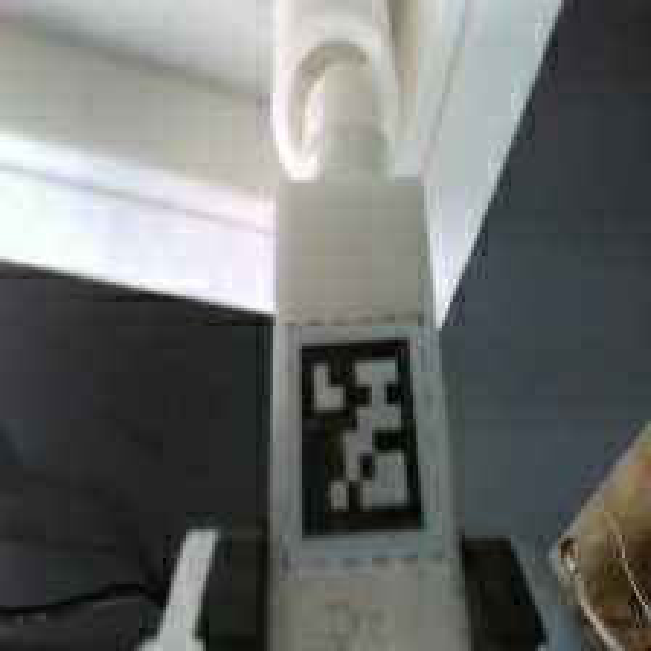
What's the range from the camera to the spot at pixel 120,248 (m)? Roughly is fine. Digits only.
0.14

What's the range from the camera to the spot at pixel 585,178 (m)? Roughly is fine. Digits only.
0.17

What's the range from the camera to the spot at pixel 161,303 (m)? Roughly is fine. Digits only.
0.19

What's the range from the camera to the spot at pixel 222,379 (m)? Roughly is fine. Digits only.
0.21

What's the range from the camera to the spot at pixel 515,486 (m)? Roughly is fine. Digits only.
0.27

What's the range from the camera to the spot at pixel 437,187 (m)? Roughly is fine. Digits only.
0.13

